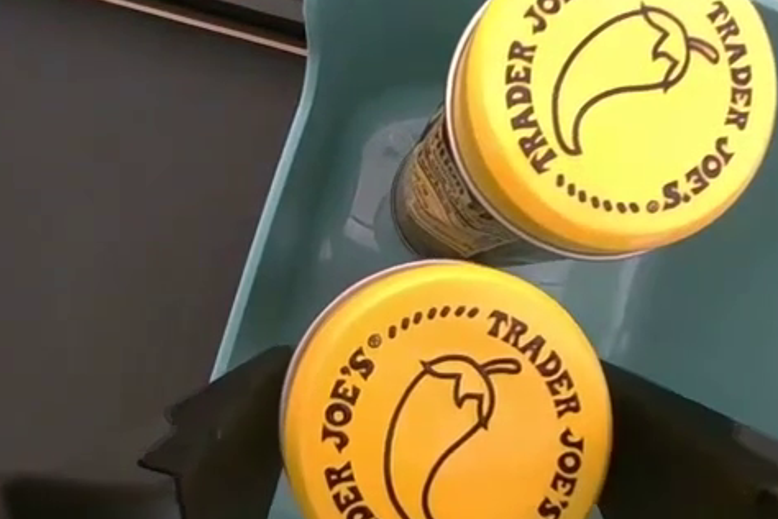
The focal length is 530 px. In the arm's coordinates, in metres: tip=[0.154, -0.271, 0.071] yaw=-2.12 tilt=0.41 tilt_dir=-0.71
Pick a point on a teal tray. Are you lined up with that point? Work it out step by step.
Teal tray: at (711, 330)
Where the gripper would land: (435, 366)
Error right in the picture: about 0.096 m
Error up in the picture: about 0.004 m
Picture right, in the arm's axes = (cos(yaw), sin(yaw)) = (cos(-2.12), sin(-2.12)) = (-0.522, -0.853)
Picture up, in the arm's axes = (-sin(yaw), cos(yaw)) = (0.853, -0.522)
Move = error right * picture right + error up * picture up = 0.096 * (-0.522, -0.853) + 0.004 * (0.853, -0.522) = (-0.047, -0.084) m
Target = tip + move = (0.154, -0.271) + (-0.047, -0.084) = (0.107, -0.355) m
Distance to move = sqrt((-0.047)^2 + (-0.084)^2) = 0.096 m
Lined up (within 0.02 m)? 0.096 >= 0.02, so no
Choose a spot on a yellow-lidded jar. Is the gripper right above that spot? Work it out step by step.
Yellow-lidded jar: at (447, 419)
Where the gripper would land: (435, 366)
Error right in the picture: about -0.006 m (measured parallel to the ground, though from here the point appears right of the landing spot)
Error up in the picture: about -0.002 m
Picture right, in the arm's axes = (cos(yaw), sin(yaw)) = (cos(-2.12), sin(-2.12)) = (-0.522, -0.853)
Picture up, in the arm's axes = (-sin(yaw), cos(yaw)) = (0.853, -0.522)
Move = error right * picture right + error up * picture up = -0.006 * (-0.522, -0.853) + (-0.002) * (0.853, -0.522) = (0.001, 0.006) m
Target = tip + move = (0.154, -0.271) + (0.001, 0.006) = (0.155, -0.265) m
Distance to move = sqrt(0.001^2 + 0.006^2) = 0.006 m
Lined up (within 0.02 m)? 0.006 < 0.02, so yes
